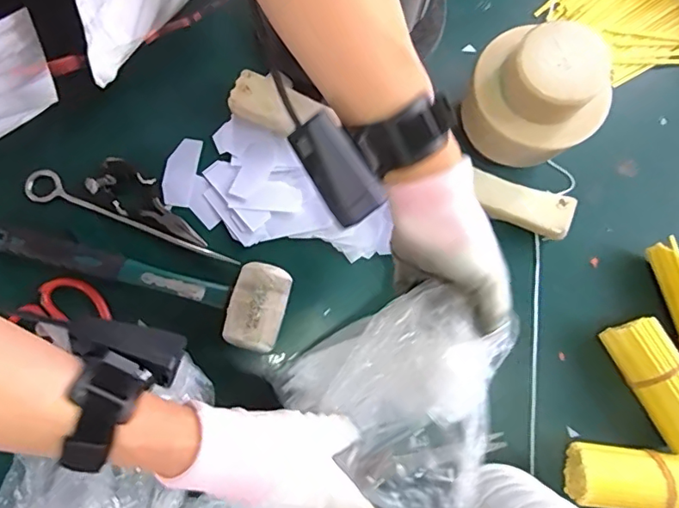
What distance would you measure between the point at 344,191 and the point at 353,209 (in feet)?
0.041

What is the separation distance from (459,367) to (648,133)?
0.339m

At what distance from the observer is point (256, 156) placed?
512 millimetres

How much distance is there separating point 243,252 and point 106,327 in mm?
181

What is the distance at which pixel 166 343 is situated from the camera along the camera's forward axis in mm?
337

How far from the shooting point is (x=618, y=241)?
20.59 inches

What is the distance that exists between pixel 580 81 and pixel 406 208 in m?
0.192

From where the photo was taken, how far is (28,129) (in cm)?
50.4

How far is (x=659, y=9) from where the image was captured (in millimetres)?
556

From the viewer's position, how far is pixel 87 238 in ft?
1.599

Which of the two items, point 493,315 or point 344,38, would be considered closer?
point 344,38

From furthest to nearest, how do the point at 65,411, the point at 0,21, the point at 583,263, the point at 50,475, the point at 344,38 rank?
the point at 583,263, the point at 50,475, the point at 0,21, the point at 344,38, the point at 65,411

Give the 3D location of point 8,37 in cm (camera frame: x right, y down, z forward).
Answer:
(-22.8, -14.9, 34.3)

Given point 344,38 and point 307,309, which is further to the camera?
point 307,309

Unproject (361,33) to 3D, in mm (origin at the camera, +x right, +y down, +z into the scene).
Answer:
(12, -126, 298)

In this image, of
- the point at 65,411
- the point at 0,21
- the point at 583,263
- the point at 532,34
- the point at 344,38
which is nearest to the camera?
the point at 65,411

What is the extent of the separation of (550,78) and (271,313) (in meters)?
0.294

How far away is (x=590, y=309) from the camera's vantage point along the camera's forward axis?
50.8cm

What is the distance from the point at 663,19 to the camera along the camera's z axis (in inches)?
21.82

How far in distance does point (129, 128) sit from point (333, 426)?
375 millimetres

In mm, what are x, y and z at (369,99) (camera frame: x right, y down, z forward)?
(17, -93, 316)

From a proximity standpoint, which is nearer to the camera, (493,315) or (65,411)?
(65,411)

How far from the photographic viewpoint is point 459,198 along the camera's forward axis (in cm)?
34.7
